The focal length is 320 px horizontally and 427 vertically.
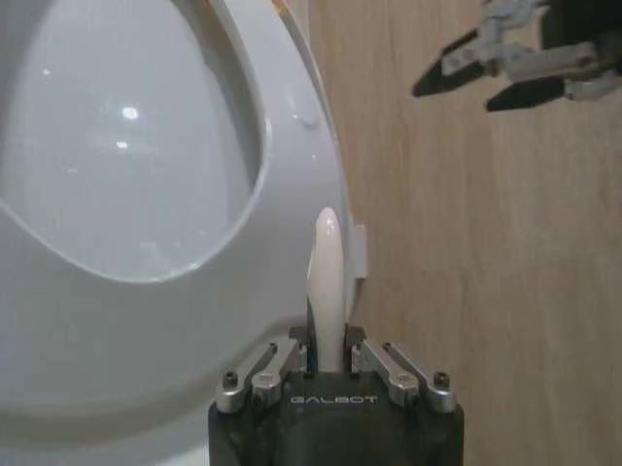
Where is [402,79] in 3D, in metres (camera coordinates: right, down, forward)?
(0.197, -0.253, 0.686)

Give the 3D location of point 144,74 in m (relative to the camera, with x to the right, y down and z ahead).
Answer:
(-0.165, -0.118, 0.311)

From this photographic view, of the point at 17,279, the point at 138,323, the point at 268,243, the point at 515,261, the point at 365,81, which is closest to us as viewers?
the point at 17,279

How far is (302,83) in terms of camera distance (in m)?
0.345

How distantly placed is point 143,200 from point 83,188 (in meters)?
0.043

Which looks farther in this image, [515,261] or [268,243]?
[515,261]

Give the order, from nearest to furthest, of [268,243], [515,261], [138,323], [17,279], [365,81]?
[17,279]
[138,323]
[268,243]
[515,261]
[365,81]

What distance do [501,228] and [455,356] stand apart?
19.5 centimetres

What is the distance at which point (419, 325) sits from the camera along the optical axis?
2.119 ft

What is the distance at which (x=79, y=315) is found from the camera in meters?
0.199

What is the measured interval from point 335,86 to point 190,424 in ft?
2.453

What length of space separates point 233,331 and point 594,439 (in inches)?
19.80

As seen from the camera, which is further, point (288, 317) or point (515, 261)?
point (515, 261)

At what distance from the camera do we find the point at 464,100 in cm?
57.5

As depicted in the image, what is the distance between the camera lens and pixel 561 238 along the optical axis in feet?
1.498

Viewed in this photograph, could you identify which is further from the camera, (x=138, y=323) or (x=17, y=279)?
(x=138, y=323)

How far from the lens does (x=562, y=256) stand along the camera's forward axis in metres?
0.455

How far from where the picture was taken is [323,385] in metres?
0.129

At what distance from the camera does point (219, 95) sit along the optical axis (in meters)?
0.345

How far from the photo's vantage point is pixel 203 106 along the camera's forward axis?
33.7 cm

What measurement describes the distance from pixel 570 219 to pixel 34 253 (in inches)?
23.42

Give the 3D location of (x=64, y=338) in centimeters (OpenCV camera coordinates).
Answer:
(-15.5, 4.9, 19.6)

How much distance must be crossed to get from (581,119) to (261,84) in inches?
17.60
